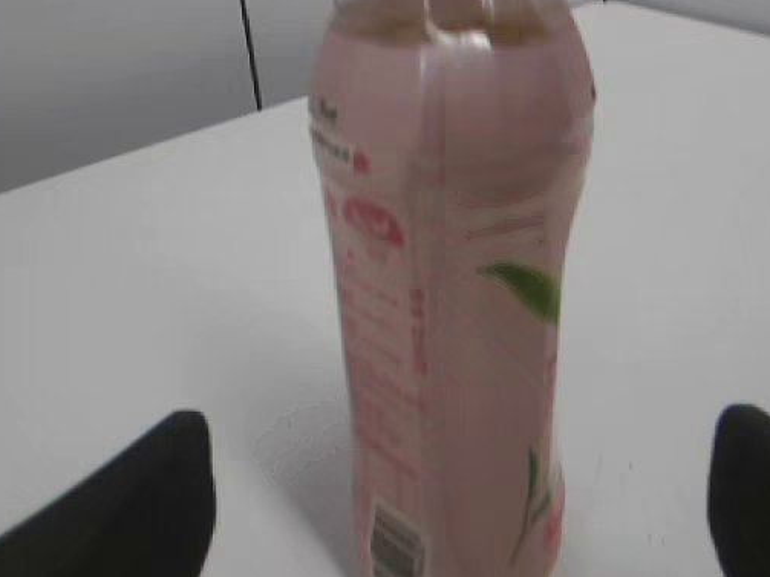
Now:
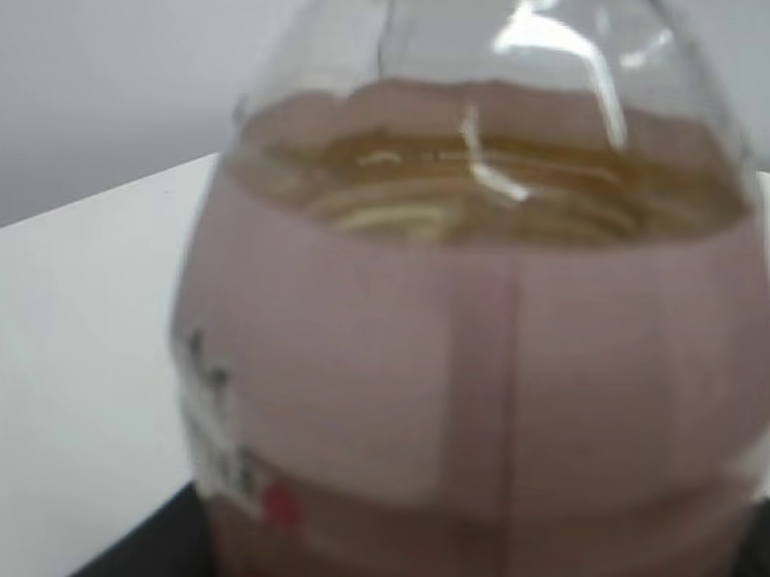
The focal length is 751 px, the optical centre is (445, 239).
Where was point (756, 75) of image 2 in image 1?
out of view
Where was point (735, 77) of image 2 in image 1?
out of view
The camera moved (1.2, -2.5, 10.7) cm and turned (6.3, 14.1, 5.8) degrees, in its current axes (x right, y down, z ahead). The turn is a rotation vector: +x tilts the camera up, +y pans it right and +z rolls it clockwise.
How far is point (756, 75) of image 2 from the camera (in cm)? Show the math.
Same point in image 1: out of view, so can't triangulate
Estimated depth: about 52.5 cm
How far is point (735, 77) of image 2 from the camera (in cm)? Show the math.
Same point in image 1: out of view, so can't triangulate
Estimated depth: about 53.5 cm
